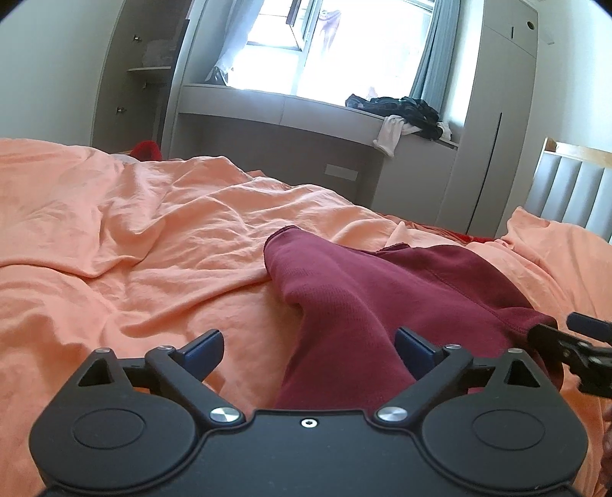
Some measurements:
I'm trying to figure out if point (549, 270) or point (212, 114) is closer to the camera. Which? point (549, 270)
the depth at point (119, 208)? about 0.41 m
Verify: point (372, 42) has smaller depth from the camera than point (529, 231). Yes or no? no
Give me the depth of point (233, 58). about 1.67 m
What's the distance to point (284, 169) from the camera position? about 2.25 m
